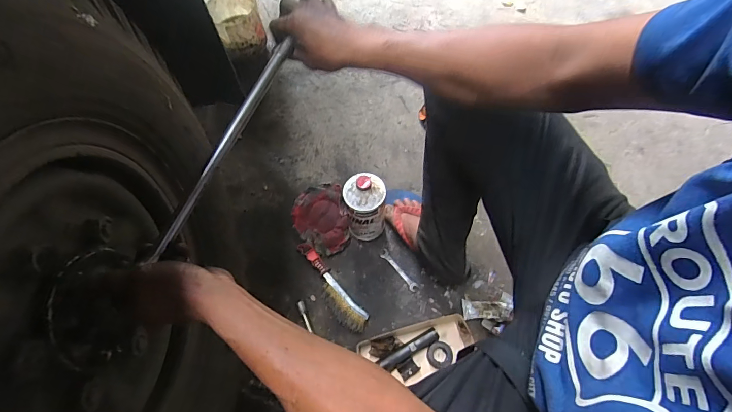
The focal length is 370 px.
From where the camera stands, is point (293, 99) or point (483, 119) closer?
point (483, 119)

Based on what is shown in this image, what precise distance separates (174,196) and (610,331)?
0.57 metres

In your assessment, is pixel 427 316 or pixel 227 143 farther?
pixel 427 316

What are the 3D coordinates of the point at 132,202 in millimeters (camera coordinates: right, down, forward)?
(-316, -5, 500)

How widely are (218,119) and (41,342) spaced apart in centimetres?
80.9

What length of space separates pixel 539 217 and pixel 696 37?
0.926 ft

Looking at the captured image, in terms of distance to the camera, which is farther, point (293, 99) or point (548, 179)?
point (293, 99)

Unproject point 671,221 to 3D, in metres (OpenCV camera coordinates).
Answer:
(0.200, 0.010, 0.241)

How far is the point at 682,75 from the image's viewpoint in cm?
27.0

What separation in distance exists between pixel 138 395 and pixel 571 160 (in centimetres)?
63.7

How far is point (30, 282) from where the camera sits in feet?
1.14

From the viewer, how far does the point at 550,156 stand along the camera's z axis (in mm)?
498

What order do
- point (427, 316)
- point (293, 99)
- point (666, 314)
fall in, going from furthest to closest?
1. point (293, 99)
2. point (427, 316)
3. point (666, 314)

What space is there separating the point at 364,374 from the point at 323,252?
0.56 metres

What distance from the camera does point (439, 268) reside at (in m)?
0.78

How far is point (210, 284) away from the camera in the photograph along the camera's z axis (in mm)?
352

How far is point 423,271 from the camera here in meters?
0.84

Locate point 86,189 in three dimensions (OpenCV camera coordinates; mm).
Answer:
(-323, -19, 425)

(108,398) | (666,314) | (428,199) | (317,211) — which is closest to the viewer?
(666,314)

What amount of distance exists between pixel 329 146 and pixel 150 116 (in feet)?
1.83

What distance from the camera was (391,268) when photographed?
2.781 feet

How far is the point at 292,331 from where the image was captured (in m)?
0.34

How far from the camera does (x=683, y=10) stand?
26.8 centimetres
